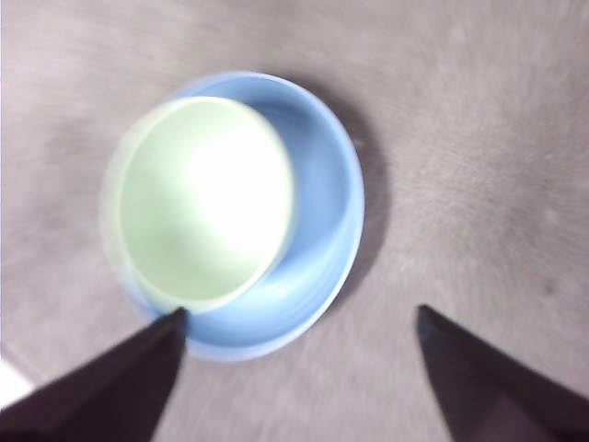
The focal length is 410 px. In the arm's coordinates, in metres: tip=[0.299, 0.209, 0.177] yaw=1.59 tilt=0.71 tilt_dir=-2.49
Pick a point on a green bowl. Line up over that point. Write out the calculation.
Green bowl: at (199, 212)
Going straight down, the gripper lands at: (410, 309)
Error right in the picture ≈ -0.147 m
Error up in the picture ≈ 0.068 m
Picture right, in the arm's axes = (cos(yaw), sin(yaw)) = (cos(1.59), sin(1.59)) = (-0.019, 1.000)
Picture up, in the arm's axes = (-sin(yaw), cos(yaw)) = (-1.000, -0.019)
Move = error right × picture right + error up × picture up = -0.147 × (-0.019, 1.000) + 0.068 × (-1.000, -0.019) = (-0.065, -0.148) m
New position = tip + move = (0.299, 0.209) + (-0.065, -0.148) = (0.234, 0.061) m
Distance to move = √((-0.065)² + (-0.148)²) = 0.162 m
Lined up before moving (within 0.02 m)? 0.162 ≥ 0.02, so no
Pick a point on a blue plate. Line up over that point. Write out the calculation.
Blue plate: at (271, 315)
Going straight down, the gripper lands at: (410, 309)
Error right in the picture ≈ -0.090 m
Error up in the picture ≈ -0.006 m
Picture right, in the arm's axes = (cos(yaw), sin(yaw)) = (cos(1.59), sin(1.59)) = (-0.019, 1.000)
Picture up, in the arm's axes = (-sin(yaw), cos(yaw)) = (-1.000, -0.019)
Move = error right × picture right + error up × picture up = -0.090 × (-0.019, 1.000) + (-0.006) × (-1.000, -0.019) = (0.008, -0.090) m
New position = tip + move = (0.299, 0.209) + (0.008, -0.090) = (0.307, 0.119) m
Distance to move = √(0.008² + (-0.090)²) = 0.090 m
Lined up before moving (within 0.02 m)? 0.090 ≥ 0.02, so no
